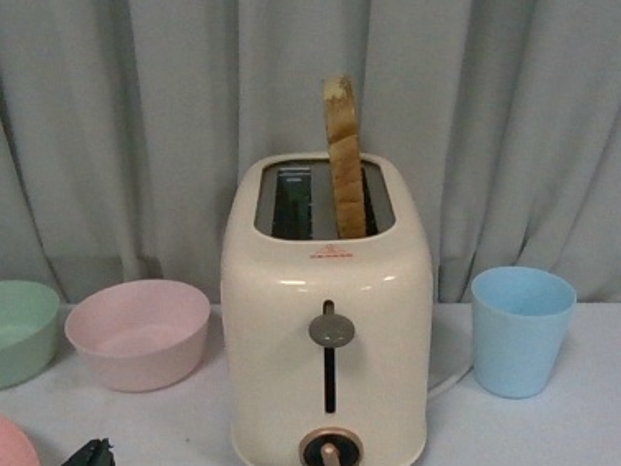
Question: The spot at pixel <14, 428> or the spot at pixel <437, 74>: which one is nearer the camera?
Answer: the spot at pixel <14, 428>

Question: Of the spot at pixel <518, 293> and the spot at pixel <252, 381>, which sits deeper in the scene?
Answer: the spot at pixel <518, 293>

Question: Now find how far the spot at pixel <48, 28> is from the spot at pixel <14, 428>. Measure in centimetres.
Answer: about 29.6 centimeters

